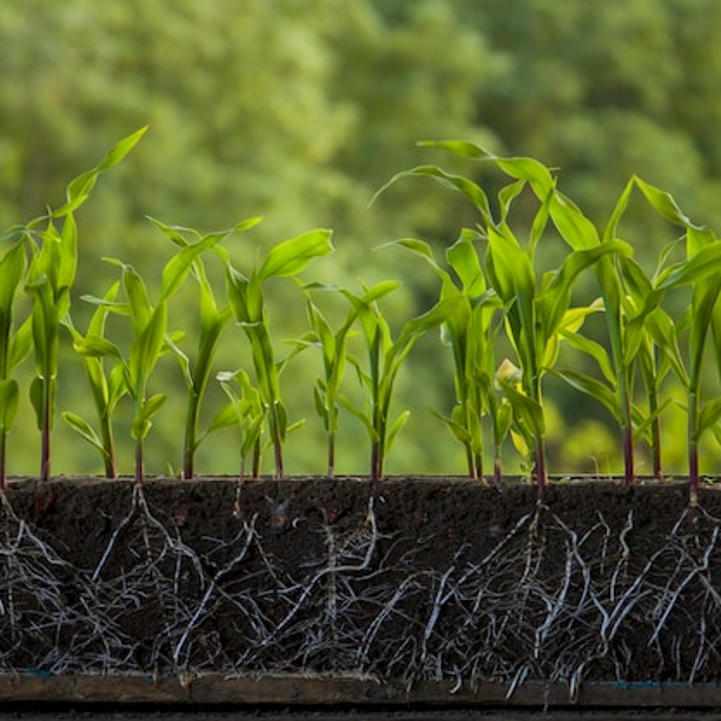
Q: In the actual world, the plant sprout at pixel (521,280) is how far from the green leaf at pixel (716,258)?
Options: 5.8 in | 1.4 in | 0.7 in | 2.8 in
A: 5.8 in
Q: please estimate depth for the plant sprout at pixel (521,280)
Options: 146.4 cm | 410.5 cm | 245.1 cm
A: 146.4 cm
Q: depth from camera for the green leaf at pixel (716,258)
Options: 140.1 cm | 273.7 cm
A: 140.1 cm
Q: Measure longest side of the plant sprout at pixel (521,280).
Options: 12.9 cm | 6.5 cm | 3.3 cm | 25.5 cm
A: 25.5 cm
